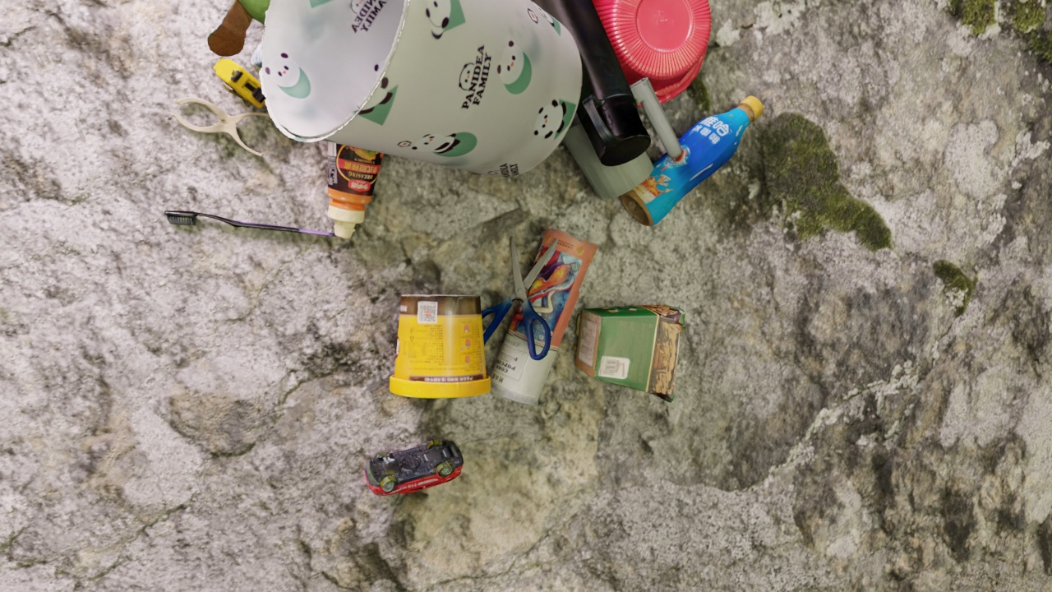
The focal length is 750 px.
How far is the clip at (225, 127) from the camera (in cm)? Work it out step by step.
Opposite edges: (176, 100), (262, 156)
Real span ≈ 11.0 cm
Span in the image = sqrt((262 - 176)^2 + (156 - 100)^2) = 103 px
Depth = focal length * real span / span in the image = 750 * 11.0 / 103 = 80.1 cm
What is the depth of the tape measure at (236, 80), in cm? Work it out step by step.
Opposite edges: (214, 65), (264, 101)
Real span ≈ 6.6 cm
Span in the image = sqrt((264 - 214)^2 + (101 - 65)^2) = 62 px
Depth = focal length * real span / span in the image = 750 * 6.6 / 62 = 79.8 cm
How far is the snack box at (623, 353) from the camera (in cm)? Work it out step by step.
Opposite edges: (575, 352), (678, 351)
Real span ≈ 13.1 cm
Span in the image = sqrt((678 - 575)^2 + (352 - 351)^2) = 103 px
Depth = focal length * real span / span in the image = 750 * 13.1 / 103 = 95.4 cm
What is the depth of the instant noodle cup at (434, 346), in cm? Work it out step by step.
Opposite edges: (440, 294), (440, 398)
Real span ≈ 12.1 cm
Span in the image = 398 - 294 = 104 px
Depth = focal length * real span / span in the image = 750 * 12.1 / 104 = 87.3 cm
